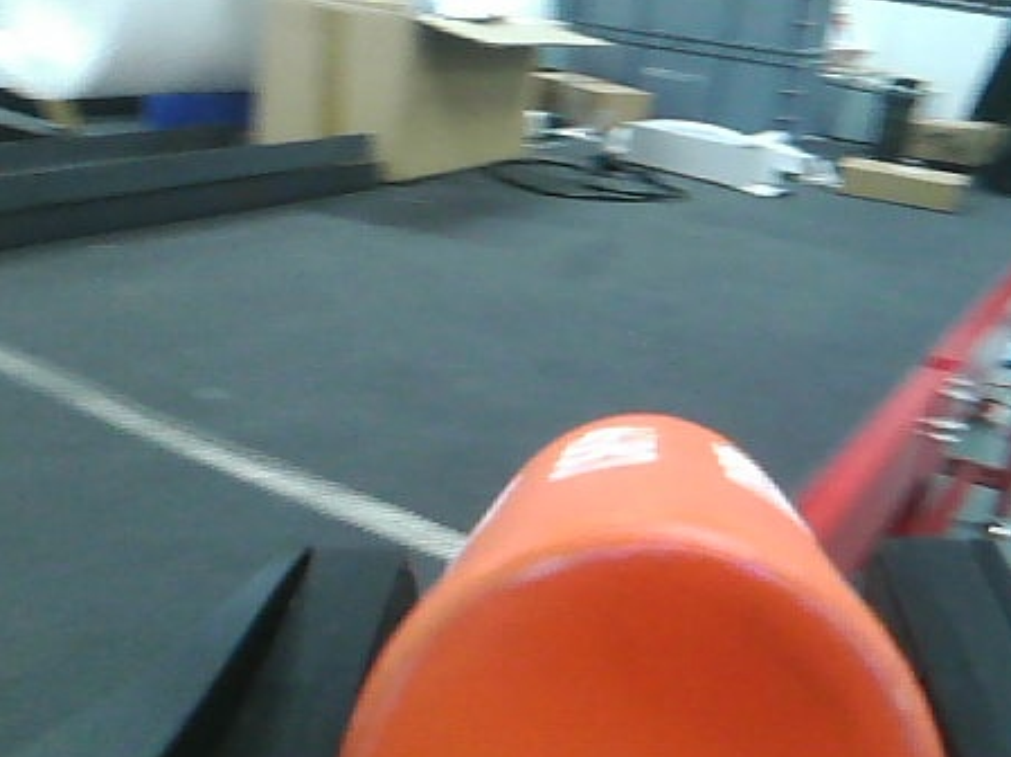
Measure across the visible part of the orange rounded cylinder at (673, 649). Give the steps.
Actual span ≈ 4.1 cm
Opposite edges: (386, 649), (899, 649)
Span in the image = 899 - 386 = 513 px
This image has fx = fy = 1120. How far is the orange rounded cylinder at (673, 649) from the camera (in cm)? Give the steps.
Distance from the camera = focal length · actual span / span in the image = 1120 · 4.1 / 513 = 9.0 cm
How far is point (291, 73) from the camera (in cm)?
162.5
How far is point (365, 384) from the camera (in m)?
0.95
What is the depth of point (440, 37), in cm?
164.5
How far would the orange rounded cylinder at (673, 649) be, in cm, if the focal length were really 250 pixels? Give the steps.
Distance from the camera = focal length · actual span / span in the image = 250 · 4.1 / 513 = 2.0 cm
